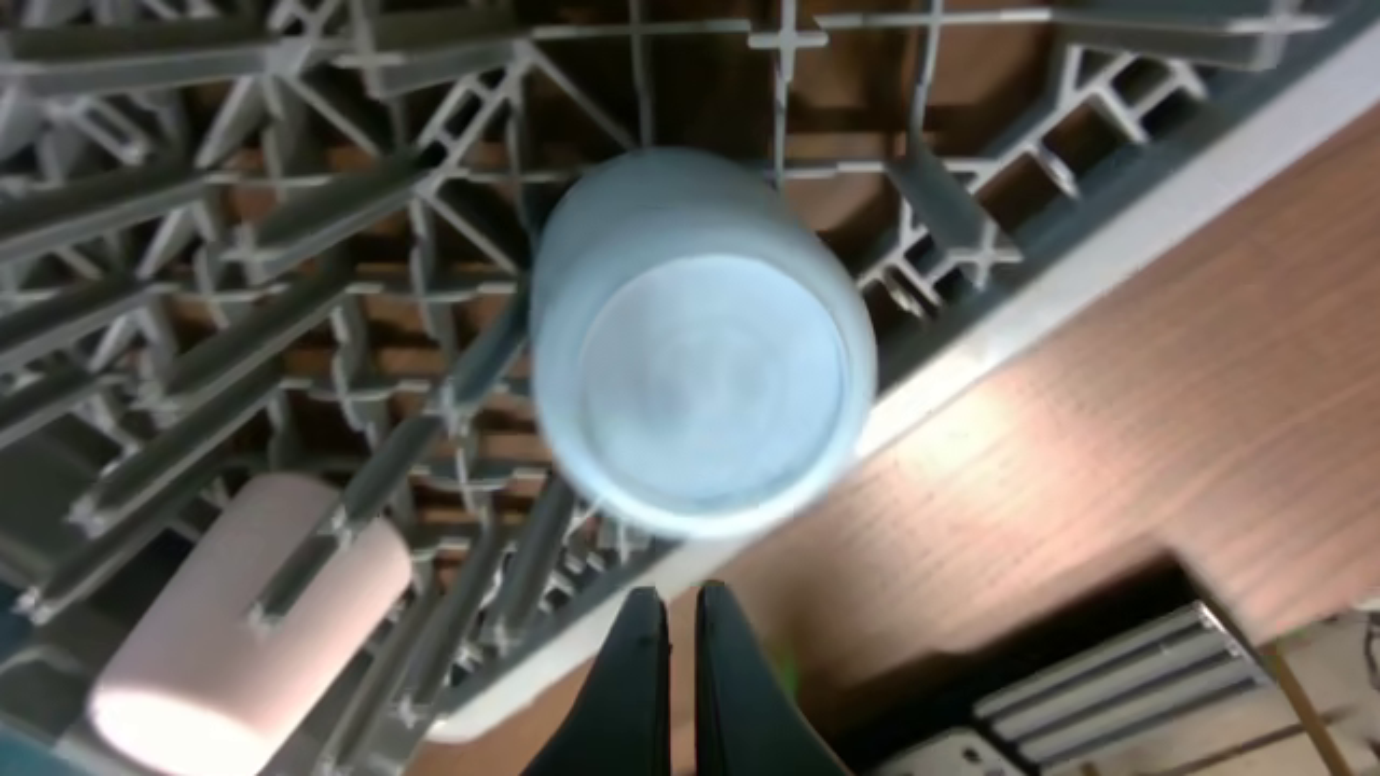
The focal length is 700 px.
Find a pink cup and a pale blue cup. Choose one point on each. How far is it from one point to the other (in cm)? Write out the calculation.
Pink cup: at (238, 626), depth ≈ 22.2 cm
Pale blue cup: at (701, 343), depth ≈ 12.3 cm
Gap in the image plane ≈ 16.8 cm
Depth gap = 22.2 − 12.3 = 9.9 cm
Total distance = √(gap in the image plane² + depth gap²) = √(16.8² + 9.9²) = 19.5 cm
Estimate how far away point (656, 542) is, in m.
0.270
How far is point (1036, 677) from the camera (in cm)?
28.8
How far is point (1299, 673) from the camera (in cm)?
141.4
